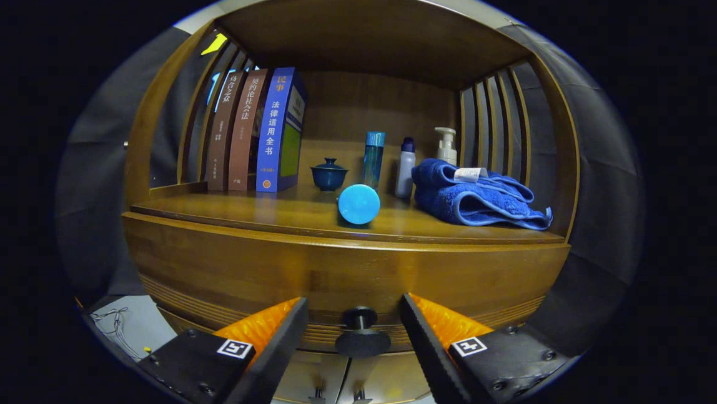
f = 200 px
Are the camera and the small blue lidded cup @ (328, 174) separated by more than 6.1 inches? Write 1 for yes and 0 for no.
1
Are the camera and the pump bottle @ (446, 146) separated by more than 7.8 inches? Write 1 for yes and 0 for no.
1
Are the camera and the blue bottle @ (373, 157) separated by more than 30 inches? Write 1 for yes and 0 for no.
0
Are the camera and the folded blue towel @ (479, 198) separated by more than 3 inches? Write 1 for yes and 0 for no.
1
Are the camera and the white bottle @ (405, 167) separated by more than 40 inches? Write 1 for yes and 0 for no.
0
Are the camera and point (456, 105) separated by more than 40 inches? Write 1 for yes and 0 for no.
0
